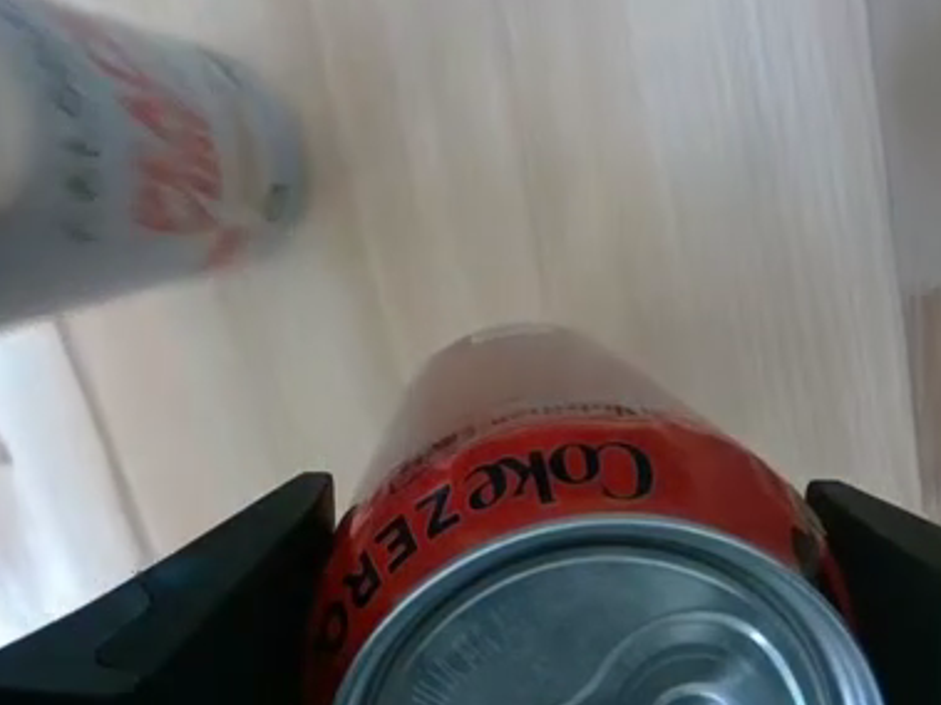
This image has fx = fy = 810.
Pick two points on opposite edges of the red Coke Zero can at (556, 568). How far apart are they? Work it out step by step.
Actual size ~ 5.1 cm
Edges: (328, 568), (832, 568)
Size in the image = 832 - 328 = 504 px
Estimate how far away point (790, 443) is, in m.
0.21
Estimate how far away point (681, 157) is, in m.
0.20
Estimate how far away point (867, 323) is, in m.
0.20
